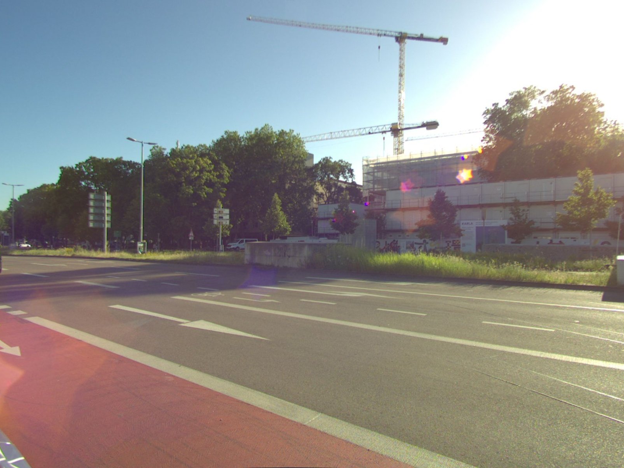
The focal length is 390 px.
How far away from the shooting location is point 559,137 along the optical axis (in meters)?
49.0

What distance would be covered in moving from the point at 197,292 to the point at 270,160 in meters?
69.0

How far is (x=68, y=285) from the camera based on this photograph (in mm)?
12797

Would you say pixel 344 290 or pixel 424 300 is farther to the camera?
pixel 344 290

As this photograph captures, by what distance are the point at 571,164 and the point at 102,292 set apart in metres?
55.6

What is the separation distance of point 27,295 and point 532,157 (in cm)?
5736

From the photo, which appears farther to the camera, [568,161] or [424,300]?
[568,161]

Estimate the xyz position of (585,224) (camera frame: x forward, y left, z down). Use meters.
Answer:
(24.65, -16.71, -0.54)

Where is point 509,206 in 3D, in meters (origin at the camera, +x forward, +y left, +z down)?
(45.81, -22.62, -3.05)

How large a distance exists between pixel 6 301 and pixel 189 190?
50.9m

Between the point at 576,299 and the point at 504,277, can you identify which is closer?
the point at 576,299

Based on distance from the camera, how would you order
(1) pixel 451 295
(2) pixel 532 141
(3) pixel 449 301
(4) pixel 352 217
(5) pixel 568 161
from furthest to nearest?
(5) pixel 568 161, (2) pixel 532 141, (4) pixel 352 217, (1) pixel 451 295, (3) pixel 449 301

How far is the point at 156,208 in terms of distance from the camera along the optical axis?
59547mm

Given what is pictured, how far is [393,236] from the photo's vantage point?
54093 millimetres

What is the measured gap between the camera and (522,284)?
37.1 ft

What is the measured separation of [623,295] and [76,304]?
1274 cm

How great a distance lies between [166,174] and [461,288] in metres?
60.5

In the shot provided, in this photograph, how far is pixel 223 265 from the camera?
19268 mm

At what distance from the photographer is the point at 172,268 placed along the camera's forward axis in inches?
777

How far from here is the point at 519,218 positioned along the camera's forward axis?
1657 inches

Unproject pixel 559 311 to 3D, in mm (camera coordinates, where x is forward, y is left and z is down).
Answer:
(7466, -4586, 1402)

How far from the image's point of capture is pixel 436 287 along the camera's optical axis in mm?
11024

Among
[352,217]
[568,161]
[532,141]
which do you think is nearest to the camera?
[352,217]
